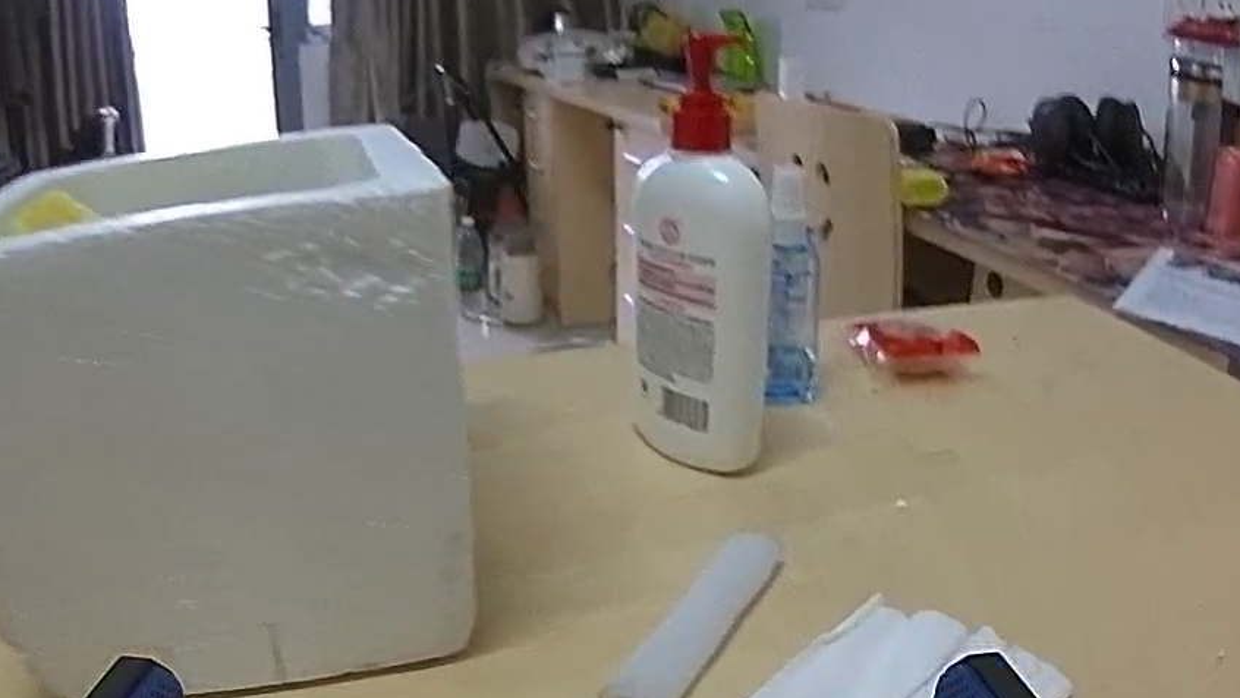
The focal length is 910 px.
In the camera image, which one lacks the other on its left side: the red packet located at <913, 348> or the white lotion pump bottle located at <701, 318>? The white lotion pump bottle
A helper must lay a rope straight from the camera to one object. Which requires the longest rope, the white foam roll or the red packet located at <913, 348>? The red packet
If the only one of the white foam roll and the red packet located at <913, 348> left unmoved is the one nearest the lens, is the red packet located at <913, 348> left unmoved? No
If a crop mistakenly cut the white foam box located at <200, 406> out of the photo, which half was kept, left or right? Right
To put the white foam box located at <200, 406> dead centre, is aiming the camera a bit more to the left the correct fix? Yes
If the red packet located at <913, 348> and the white foam roll swapped places, on which side of the red packet located at <913, 348> would the white foam roll then be in the image, left or right? Right
